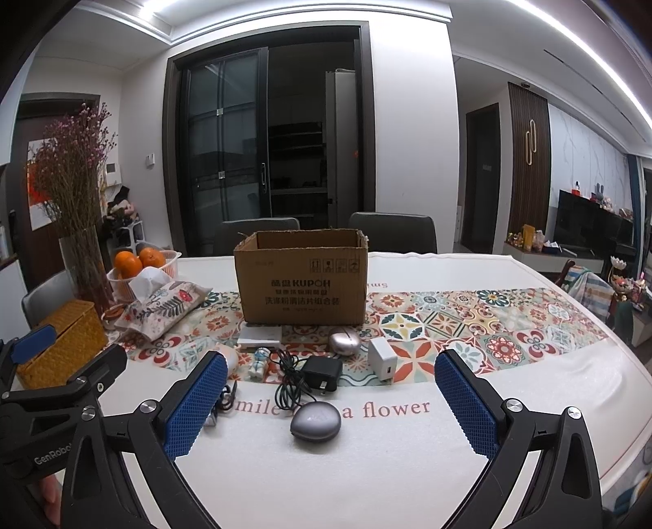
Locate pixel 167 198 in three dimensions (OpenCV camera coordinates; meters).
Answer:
(-1.241, -0.626, 1.560)

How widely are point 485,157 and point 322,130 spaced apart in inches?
90.06

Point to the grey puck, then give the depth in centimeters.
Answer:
(316, 421), 24.5 centimeters

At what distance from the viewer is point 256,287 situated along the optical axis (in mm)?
429

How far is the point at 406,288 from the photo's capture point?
600mm

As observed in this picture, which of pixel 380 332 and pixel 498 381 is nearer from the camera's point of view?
pixel 498 381

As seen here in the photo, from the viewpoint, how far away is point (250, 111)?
1.41m

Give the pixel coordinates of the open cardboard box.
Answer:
(302, 281)

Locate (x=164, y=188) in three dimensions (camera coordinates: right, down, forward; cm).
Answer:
(-126.7, -70.5, 152.8)

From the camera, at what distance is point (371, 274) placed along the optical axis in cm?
68.8

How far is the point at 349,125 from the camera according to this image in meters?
1.54

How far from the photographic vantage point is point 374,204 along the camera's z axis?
61.54 inches

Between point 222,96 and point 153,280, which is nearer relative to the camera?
point 153,280

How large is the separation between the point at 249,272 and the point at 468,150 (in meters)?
3.89

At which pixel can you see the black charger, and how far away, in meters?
(322, 372), 0.314 meters

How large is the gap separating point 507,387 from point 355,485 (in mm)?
262

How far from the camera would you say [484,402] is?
0.07 m

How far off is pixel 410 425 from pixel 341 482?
11.0cm

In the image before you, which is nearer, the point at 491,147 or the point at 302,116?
the point at 491,147

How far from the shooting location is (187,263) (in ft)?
2.67

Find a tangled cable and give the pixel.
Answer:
(289, 383)
